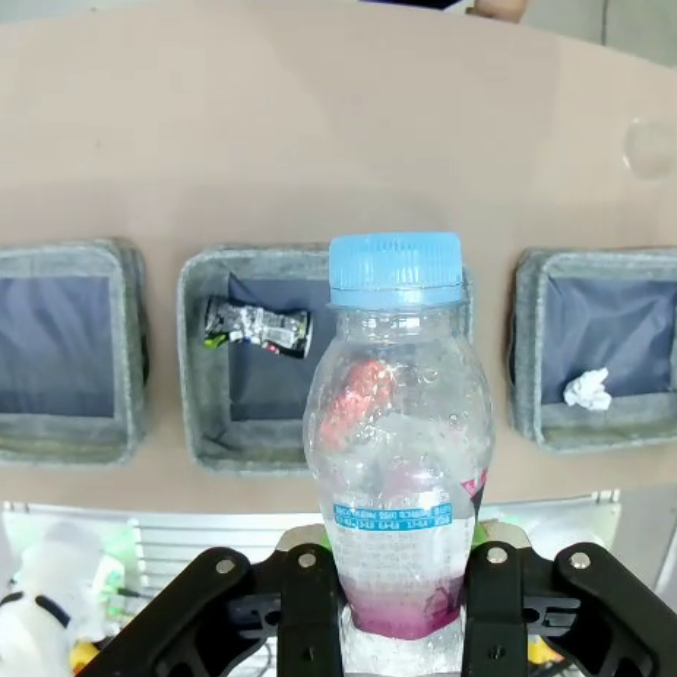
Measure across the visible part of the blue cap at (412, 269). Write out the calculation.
True span ≈ 2.8 cm
Opposite edges: (329, 273), (460, 268)
Span in pixels = √((460 - 329)² + (273 - 268)²) = 131 px
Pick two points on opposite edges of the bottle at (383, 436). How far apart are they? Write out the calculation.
True span ≈ 4.0 cm
Opposite edges: (304, 436), (493, 436)
Span in pixels = 493 - 304 = 189 px
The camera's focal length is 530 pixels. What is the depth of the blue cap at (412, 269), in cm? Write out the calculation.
Distance = focal length × true span / span in pixels = 530 × 2.8 / 131 = 11.3 cm
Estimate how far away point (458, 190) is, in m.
0.566
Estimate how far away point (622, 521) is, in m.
1.810
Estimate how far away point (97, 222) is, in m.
0.510
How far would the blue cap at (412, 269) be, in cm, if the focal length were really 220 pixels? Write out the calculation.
Distance = focal length × true span / span in pixels = 220 × 2.8 / 131 = 4.7 cm
